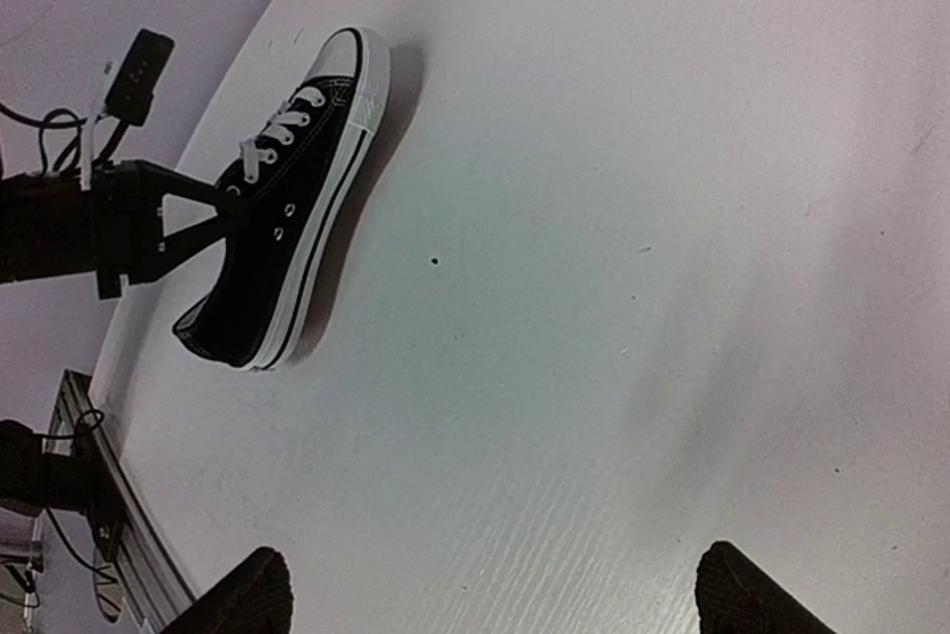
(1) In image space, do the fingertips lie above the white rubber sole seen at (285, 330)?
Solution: no
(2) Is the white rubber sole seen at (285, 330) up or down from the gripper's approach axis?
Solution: down
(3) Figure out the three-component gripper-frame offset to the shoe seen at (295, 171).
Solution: left: 12.8 cm / up: 1.5 cm / forward: 26.9 cm
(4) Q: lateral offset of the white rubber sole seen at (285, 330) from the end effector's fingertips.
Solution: left: 13.7 cm
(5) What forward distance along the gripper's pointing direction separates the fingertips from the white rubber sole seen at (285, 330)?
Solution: 23.4 cm
